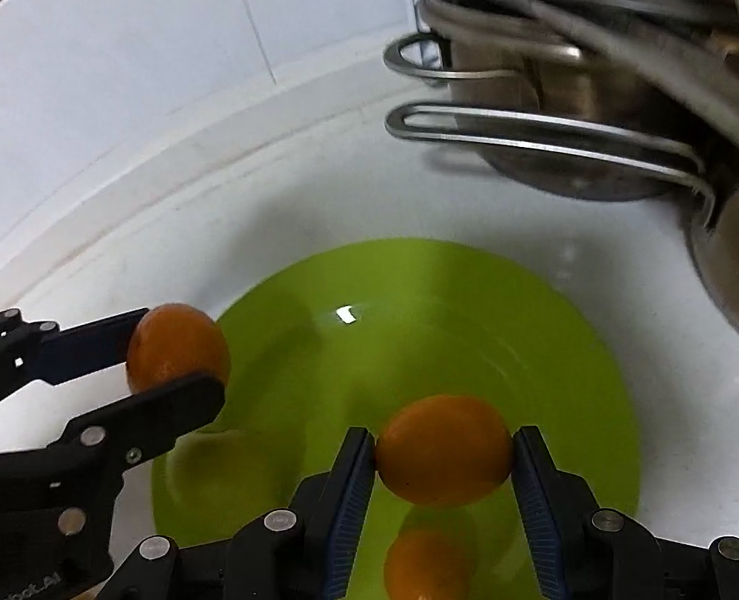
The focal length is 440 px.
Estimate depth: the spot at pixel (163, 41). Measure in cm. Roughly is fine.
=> 27
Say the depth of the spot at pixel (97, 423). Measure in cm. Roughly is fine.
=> 10
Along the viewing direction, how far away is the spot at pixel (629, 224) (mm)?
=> 223
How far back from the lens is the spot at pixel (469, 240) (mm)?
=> 244
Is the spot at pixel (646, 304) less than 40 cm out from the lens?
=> yes
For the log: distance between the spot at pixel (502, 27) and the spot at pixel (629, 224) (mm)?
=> 137
